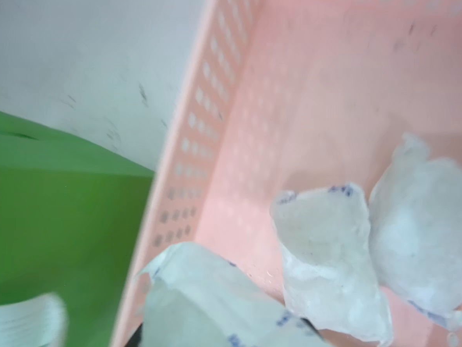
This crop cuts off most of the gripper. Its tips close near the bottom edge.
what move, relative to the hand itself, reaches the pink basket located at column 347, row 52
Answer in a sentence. In the end effector's own frame, reaching the pink basket takes a move of 10 cm to the right, 8 cm up and 17 cm forward.
